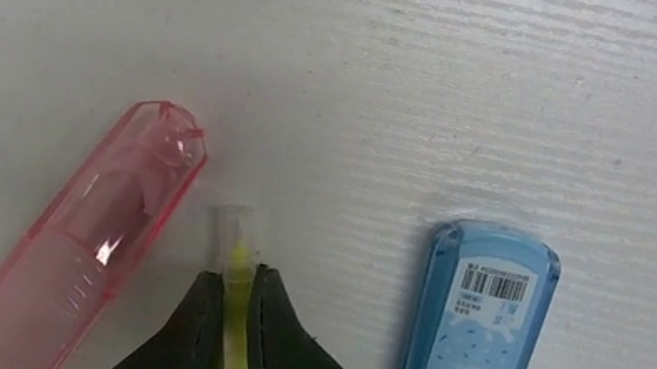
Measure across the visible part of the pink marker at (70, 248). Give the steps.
Real span ~ 2.5 cm
Edge pixels: (35, 221), (121, 287)
Span in the image = sqrt((121 - 35)**2 + (287 - 221)**2) = 108 px
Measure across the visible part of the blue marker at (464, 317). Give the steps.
Real span ~ 2.7 cm
Edge pixels: (415, 305), (537, 336)
Span in the image = sqrt((537 - 415)**2 + (336 - 305)**2) = 126 px
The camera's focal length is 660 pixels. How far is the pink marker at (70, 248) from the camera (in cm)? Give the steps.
Depth = focal length * real span / span in the image = 660 * 2.5 / 108 = 15.3 cm
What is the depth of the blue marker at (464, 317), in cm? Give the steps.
Depth = focal length * real span / span in the image = 660 * 2.7 / 126 = 14.1 cm
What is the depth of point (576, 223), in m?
0.146
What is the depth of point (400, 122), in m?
0.145
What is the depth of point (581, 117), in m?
0.142
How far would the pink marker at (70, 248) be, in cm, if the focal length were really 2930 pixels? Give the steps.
Depth = focal length * real span / span in the image = 2930 * 2.5 / 108 = 67.8 cm
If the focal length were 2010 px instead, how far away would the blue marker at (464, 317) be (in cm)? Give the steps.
Depth = focal length * real span / span in the image = 2010 * 2.7 / 126 = 43.1 cm
